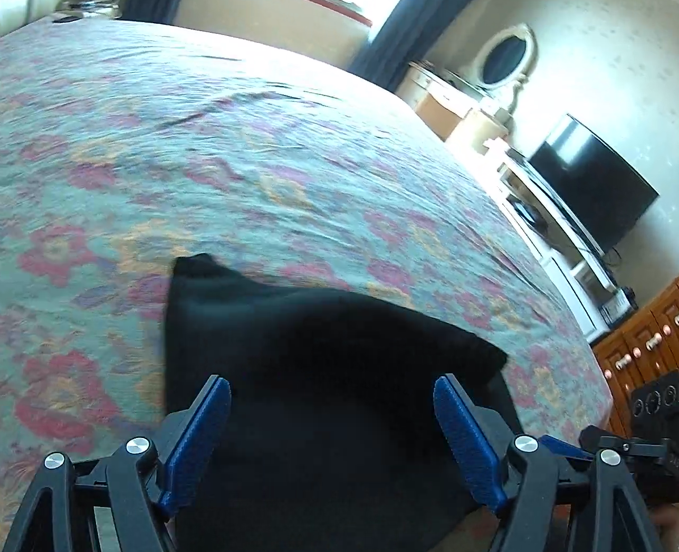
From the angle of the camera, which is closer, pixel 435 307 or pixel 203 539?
pixel 203 539

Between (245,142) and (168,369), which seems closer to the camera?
(168,369)

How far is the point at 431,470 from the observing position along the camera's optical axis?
0.22m

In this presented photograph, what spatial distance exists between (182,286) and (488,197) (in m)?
1.01

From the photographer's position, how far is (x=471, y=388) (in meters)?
0.27

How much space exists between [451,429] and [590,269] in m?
1.79

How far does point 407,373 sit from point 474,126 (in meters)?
2.38

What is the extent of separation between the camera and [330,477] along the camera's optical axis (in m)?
0.19

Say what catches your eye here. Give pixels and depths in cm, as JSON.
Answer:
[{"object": "dark television", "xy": [594, 189], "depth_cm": 137.4}, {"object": "bedspread", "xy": [172, 153], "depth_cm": 35.2}, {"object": "black pants", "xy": [330, 389], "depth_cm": 22.7}]

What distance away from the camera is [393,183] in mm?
604

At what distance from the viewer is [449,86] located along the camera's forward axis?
7.317 feet

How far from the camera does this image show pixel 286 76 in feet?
2.78

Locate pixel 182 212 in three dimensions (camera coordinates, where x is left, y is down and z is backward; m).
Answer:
(0.157, -0.066, -0.295)

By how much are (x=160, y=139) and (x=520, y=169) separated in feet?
6.77

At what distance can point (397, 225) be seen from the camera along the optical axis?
486 millimetres

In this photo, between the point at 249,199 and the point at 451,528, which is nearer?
the point at 451,528

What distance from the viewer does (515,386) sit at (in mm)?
372

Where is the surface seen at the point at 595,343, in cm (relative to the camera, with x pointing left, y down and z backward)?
(-124.2, 30.2, -117.9)
